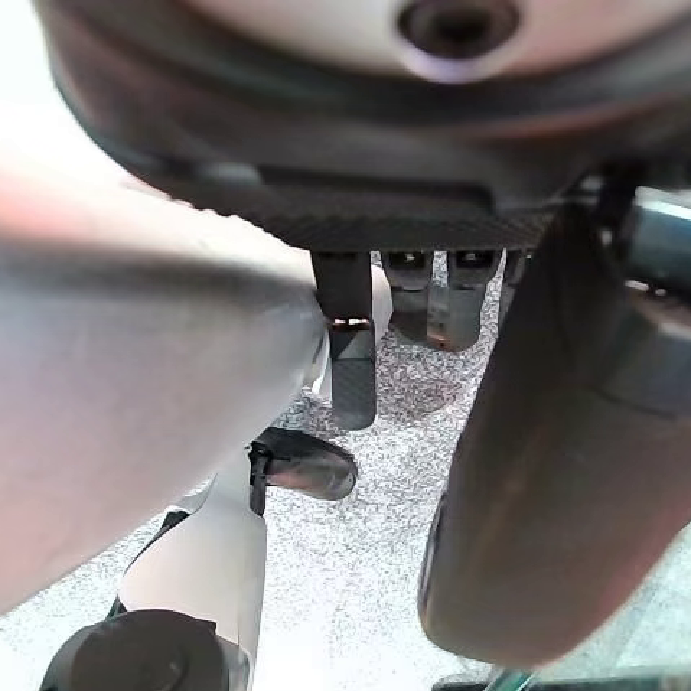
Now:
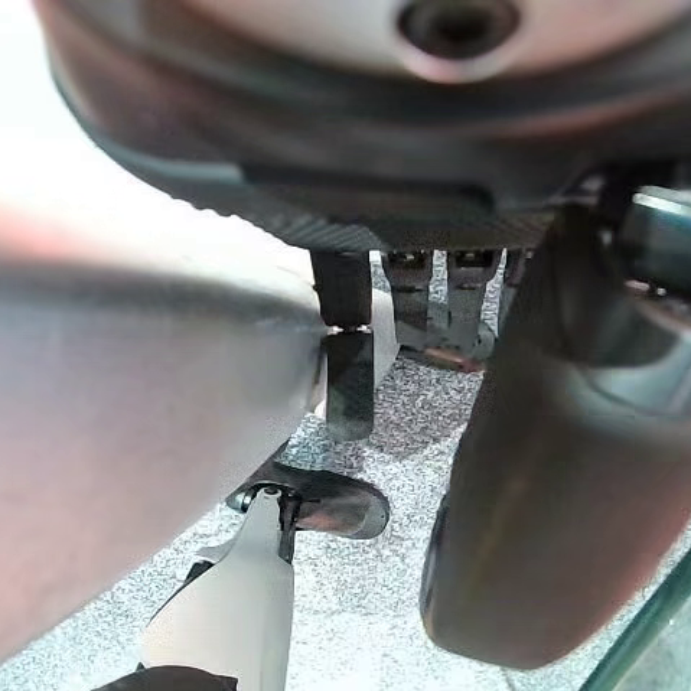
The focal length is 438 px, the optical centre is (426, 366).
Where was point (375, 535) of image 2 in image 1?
[341, 497]
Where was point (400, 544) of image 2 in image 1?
[364, 508]
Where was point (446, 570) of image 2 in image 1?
on the gripper
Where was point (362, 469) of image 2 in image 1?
[335, 433]
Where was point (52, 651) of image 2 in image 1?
hidden
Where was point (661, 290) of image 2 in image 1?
on the gripper
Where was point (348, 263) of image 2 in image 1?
on the gripper
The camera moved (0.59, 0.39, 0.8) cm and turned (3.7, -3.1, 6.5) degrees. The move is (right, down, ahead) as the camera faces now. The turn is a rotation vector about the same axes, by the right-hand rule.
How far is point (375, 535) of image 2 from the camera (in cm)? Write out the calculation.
In image 1: (341, 497)
Lens distortion: small
With the camera's turn undone = (341, 497) rotated by (-3.7, 3.1, -6.5) degrees = (381, 535)
Parallax in x = 381 - 375 = 6 px, too small to triangulate
Depth by eye ≈ 55.8 cm
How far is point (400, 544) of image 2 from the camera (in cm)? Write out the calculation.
In image 1: (364, 508)
Lens distortion: small
With the camera's turn undone = (364, 508) rotated by (-3.7, 3.1, -6.5) degrees = (405, 544)
Parallax in x = 405 - 400 = 5 px, too small to triangulate
Depth by eye ≈ 57.4 cm
